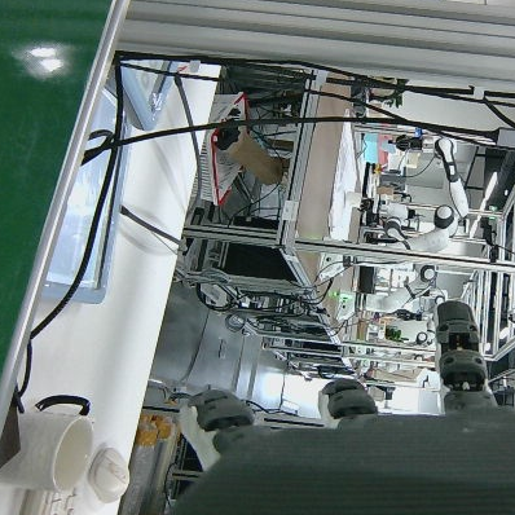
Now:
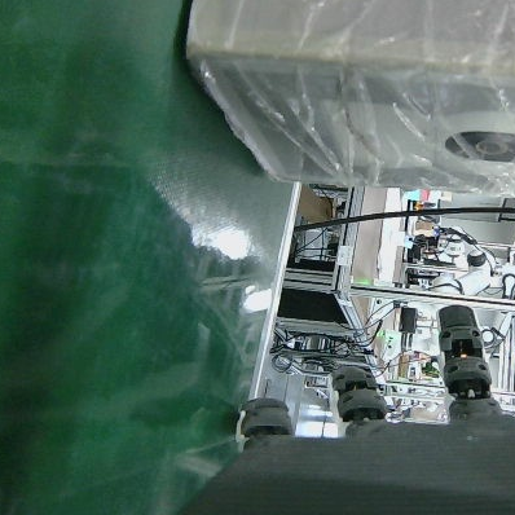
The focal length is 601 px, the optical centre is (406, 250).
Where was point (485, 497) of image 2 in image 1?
on the gripper
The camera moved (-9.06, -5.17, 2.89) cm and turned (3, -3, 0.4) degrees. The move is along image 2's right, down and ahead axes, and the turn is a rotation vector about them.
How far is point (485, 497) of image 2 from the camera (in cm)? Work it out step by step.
Same point in image 1: it moves with the camera, so can't triangulate
Depth by eye ≈ 9.3 cm
